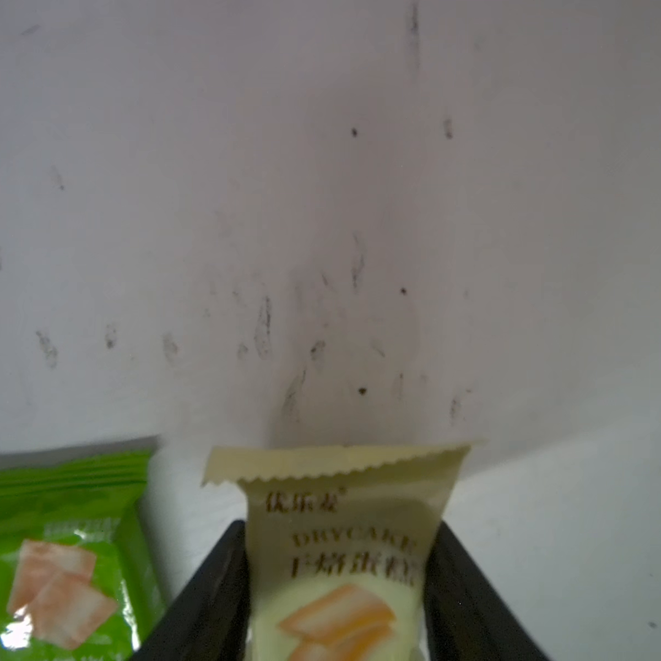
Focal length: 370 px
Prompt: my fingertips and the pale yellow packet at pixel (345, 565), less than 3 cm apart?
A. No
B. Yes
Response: B

